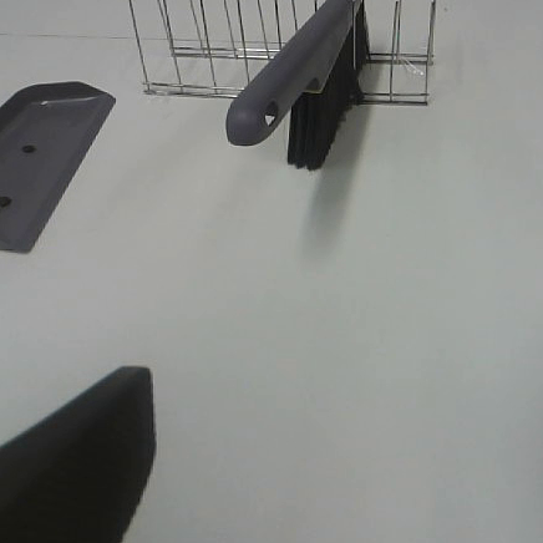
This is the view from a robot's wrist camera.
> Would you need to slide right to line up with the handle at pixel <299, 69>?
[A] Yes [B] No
B
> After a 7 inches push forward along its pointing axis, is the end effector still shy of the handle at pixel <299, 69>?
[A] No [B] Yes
B
